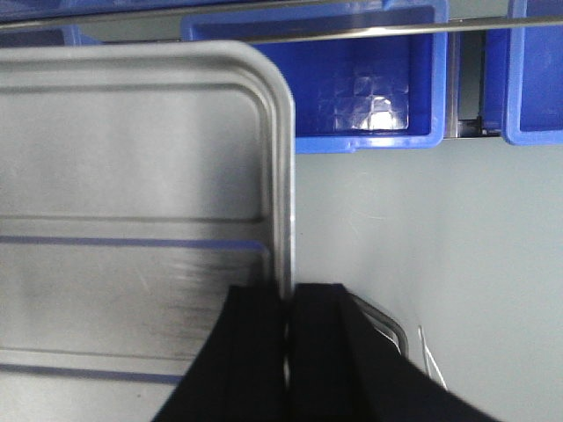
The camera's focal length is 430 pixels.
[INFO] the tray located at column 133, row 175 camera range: 12.7cm.
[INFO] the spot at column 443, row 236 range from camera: 90.0cm.
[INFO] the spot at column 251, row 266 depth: 12.8cm.
